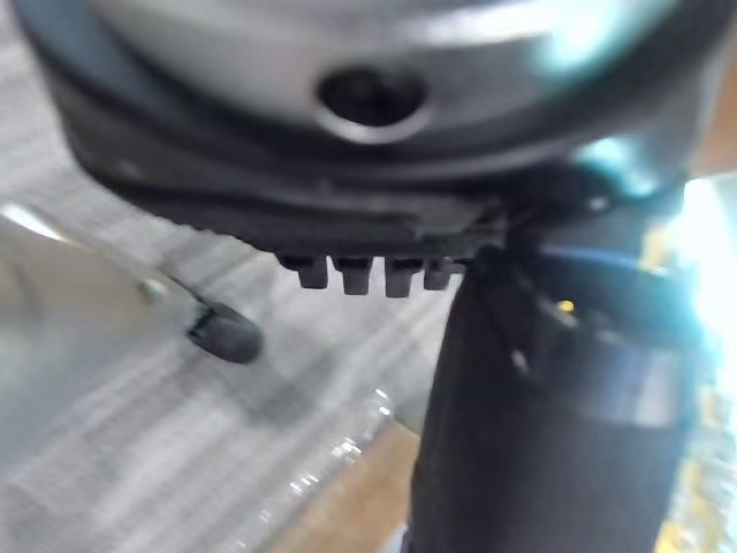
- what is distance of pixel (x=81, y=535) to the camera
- 504 millimetres
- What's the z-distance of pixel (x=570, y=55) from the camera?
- 40 millimetres
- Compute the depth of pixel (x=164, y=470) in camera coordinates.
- 543 millimetres
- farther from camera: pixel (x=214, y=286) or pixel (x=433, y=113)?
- pixel (x=214, y=286)
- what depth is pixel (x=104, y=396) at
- 500 millimetres
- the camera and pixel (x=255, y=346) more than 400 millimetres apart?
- yes
